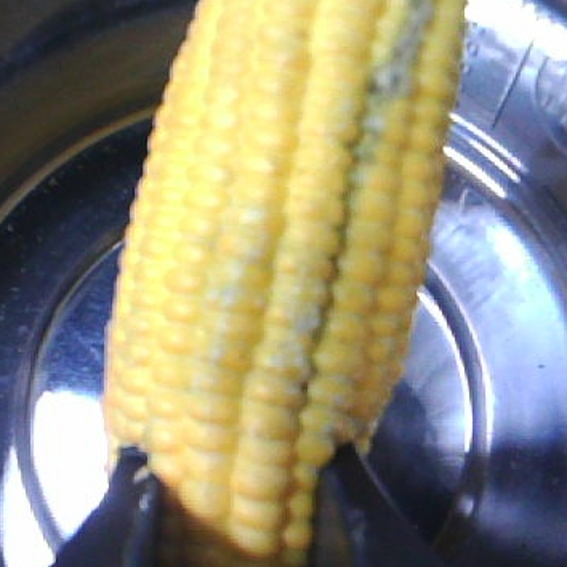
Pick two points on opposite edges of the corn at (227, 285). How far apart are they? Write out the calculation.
Actual span ~ 3.9 cm
Endpoints: (122, 265), (408, 320)
Apparent span = sqrt((408 - 122)**2 + (320 - 265)**2) = 291 px
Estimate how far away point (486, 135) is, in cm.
18.8
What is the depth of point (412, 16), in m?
0.10
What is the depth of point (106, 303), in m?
0.21
